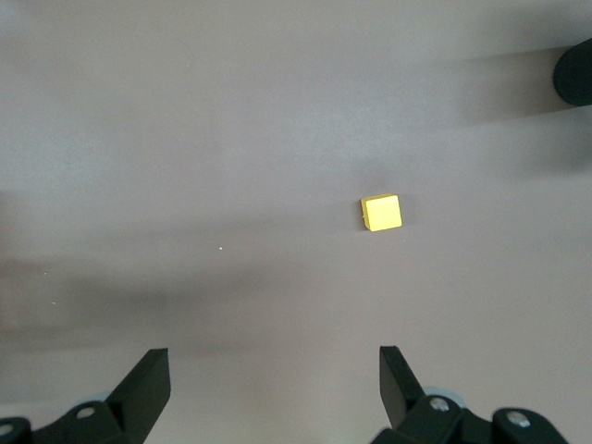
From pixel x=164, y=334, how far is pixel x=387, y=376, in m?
~0.564 m
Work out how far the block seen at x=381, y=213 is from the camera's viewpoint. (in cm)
~54.5 cm
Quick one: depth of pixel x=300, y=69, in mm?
~563 mm
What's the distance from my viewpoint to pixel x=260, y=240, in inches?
~23.7 in
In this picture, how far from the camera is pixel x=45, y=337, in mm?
~630 mm
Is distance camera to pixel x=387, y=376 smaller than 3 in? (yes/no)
No
